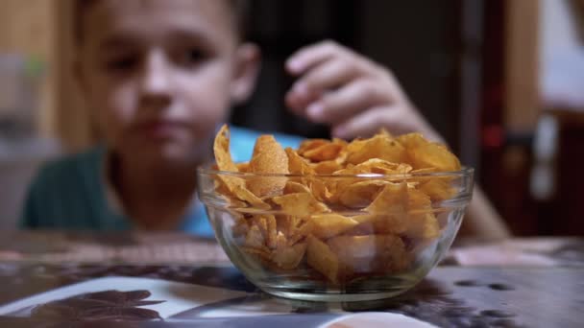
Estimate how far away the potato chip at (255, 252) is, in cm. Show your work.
Endpoints: (243, 248), (270, 254)
True span ≈ 1.9 cm
Span in pixels = √((270 − 243)² + (254 − 248)²) = 28 px
Focal length ≈ 590 px
Depth = focal length × true span / span in pixels = 590 × 1.9 / 28 = 40.0 cm
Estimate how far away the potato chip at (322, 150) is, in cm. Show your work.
Endpoints: (297, 150), (342, 150)
True span ≈ 3.6 cm
Span in pixels = 342 − 297 = 45 px
Depth = focal length × true span / span in pixels = 590 × 3.6 / 45 = 47.2 cm
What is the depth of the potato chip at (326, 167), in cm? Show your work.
Endpoints: (313, 168), (342, 166)
True span ≈ 2.1 cm
Span in pixels = √((342 − 313)² + (168 − 166)²) = 29 px
Depth = focal length × true span / span in pixels = 590 × 2.1 / 29 = 42.7 cm
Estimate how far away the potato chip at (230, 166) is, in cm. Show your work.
Endpoints: (222, 125), (265, 208)
True span ≈ 6.5 cm
Span in pixels = √((265 − 222)² + (208 − 125)²) = 93 px
Depth = focal length × true span / span in pixels = 590 × 6.5 / 93 = 41.2 cm
